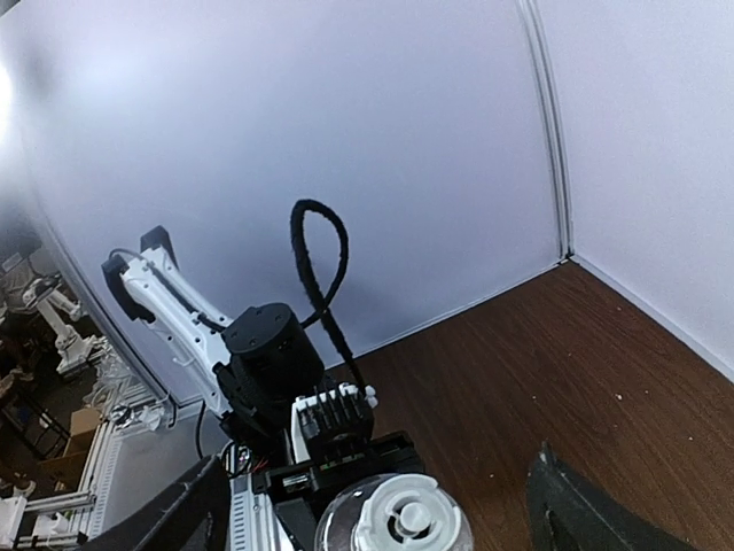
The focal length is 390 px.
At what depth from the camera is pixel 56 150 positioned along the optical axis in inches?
20.21

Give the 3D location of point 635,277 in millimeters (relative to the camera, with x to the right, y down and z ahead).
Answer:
(523, 8, 653)

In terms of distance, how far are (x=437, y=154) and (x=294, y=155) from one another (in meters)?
0.27

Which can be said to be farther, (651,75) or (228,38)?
(228,38)

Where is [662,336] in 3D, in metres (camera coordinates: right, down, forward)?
(0.517, 0.114, 0.556)

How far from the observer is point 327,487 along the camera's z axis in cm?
20.8

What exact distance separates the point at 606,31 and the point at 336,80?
46.8cm

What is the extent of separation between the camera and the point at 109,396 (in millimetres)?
877

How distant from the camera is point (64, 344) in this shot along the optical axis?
1.05 m

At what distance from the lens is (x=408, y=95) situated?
0.64 m

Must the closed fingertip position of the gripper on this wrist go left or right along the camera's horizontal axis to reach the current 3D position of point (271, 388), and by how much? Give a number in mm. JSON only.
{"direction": "left", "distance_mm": 75}

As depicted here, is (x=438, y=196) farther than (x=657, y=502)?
Yes

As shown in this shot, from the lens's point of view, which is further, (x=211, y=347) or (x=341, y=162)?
(x=341, y=162)

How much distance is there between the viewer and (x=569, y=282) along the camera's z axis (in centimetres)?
76.5

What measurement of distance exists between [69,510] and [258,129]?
3.037ft

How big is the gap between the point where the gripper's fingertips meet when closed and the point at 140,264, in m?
0.43

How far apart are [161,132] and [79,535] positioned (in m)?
0.81

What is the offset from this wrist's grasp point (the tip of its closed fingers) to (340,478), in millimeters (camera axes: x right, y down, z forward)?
(-21, 70, 122)

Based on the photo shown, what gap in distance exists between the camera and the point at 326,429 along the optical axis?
0.572 feet

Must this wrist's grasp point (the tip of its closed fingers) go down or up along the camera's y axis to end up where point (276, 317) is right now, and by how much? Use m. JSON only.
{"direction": "up", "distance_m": 0.021}

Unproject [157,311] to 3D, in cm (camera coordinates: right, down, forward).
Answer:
(-23.8, 4.3, 38.6)

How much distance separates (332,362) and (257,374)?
0.57 m

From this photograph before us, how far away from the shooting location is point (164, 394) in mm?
779

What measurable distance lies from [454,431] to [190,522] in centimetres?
56.4

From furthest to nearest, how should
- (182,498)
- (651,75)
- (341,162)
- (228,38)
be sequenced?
1. (341,162)
2. (228,38)
3. (651,75)
4. (182,498)

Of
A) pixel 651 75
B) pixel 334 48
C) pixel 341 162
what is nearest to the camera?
pixel 651 75

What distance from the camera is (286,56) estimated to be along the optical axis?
56.4cm
